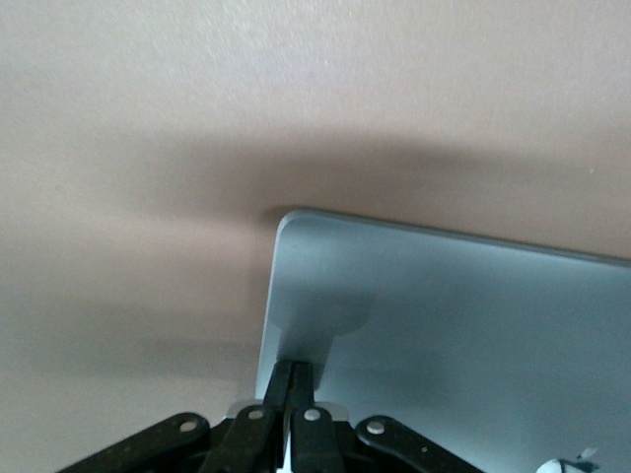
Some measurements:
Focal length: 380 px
[request] Depth of the lid located at (444, 336) minus depth of pixel (210, 69)?
a: 6.0 centimetres
b: 1.1 centimetres
c: 1.9 centimetres
d: 3.4 centimetres
[reply] d
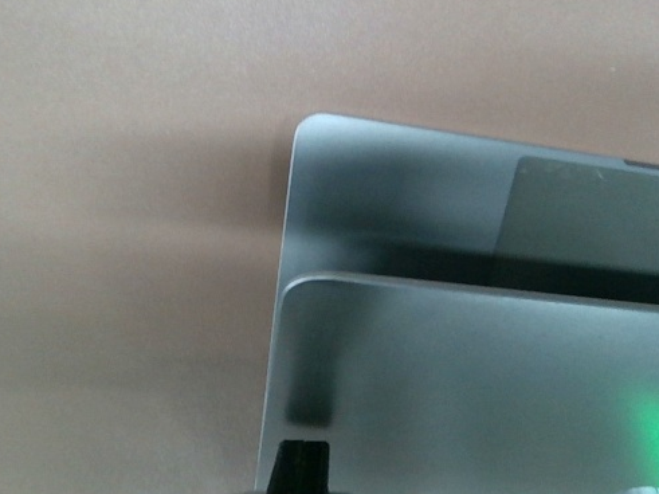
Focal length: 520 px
[request] Depth of pixel (214, 423) minus depth of pixel (157, 142)?
a: 7.0 centimetres
b: 2.5 centimetres
c: 11.8 centimetres
d: 4.2 centimetres
[reply] d
